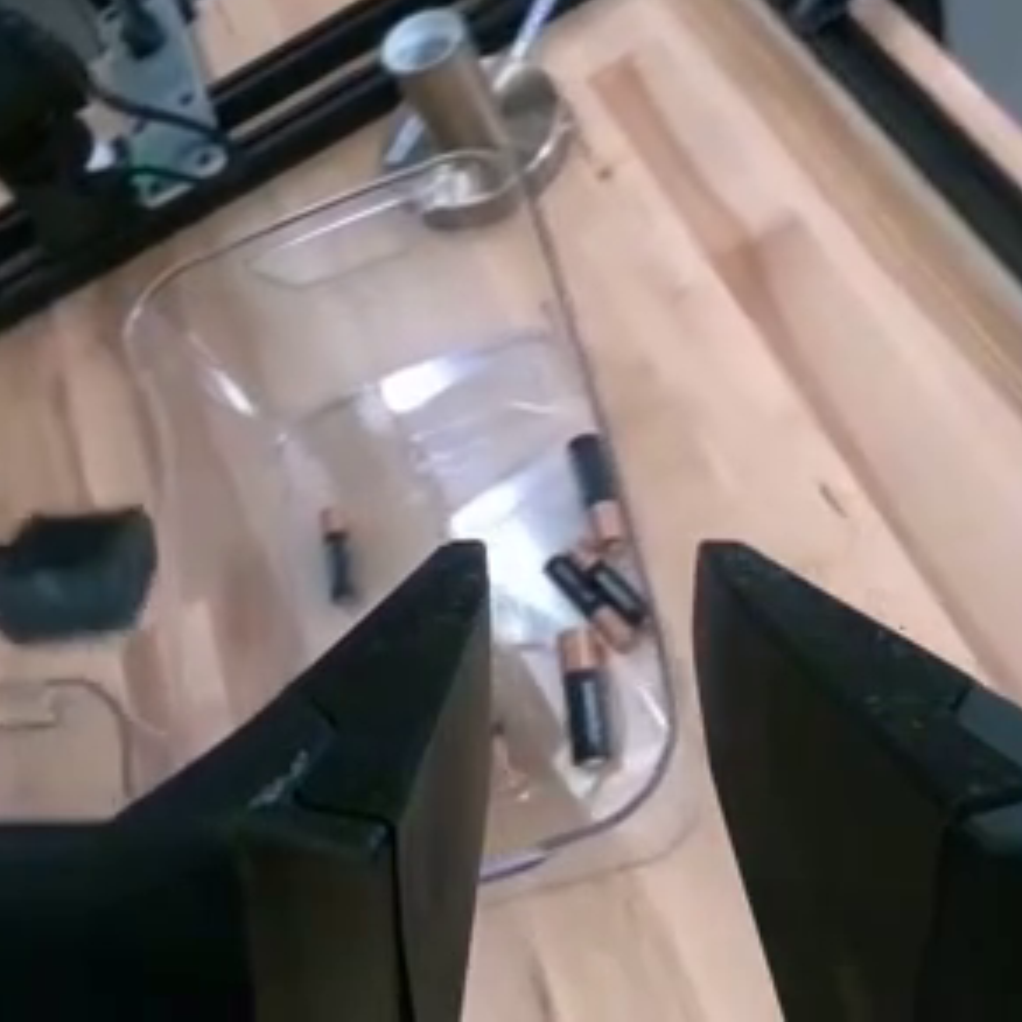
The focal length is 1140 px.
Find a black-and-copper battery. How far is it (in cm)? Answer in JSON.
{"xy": [575, 642], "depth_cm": 43.4}
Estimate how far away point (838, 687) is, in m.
0.074
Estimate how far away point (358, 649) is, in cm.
8.1
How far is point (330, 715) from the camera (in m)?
0.069
